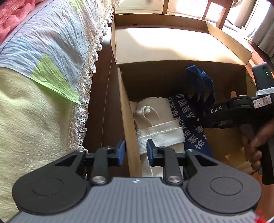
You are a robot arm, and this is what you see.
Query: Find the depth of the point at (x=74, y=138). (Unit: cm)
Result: 22.0 centimetres, roughly.
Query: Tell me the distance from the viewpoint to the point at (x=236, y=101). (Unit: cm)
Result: Estimated at 16.0 centimetres.
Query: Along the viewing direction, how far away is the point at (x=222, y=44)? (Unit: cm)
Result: About 25.9 centimetres.
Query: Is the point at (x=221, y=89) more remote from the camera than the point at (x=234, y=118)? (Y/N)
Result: Y
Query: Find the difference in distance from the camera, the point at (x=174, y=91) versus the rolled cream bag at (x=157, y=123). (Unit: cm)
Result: My estimate is 5.6 centimetres.
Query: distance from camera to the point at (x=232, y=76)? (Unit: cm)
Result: I'd say 23.9 centimetres.
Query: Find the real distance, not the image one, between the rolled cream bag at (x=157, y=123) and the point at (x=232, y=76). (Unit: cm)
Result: Looks like 23.1 centimetres.
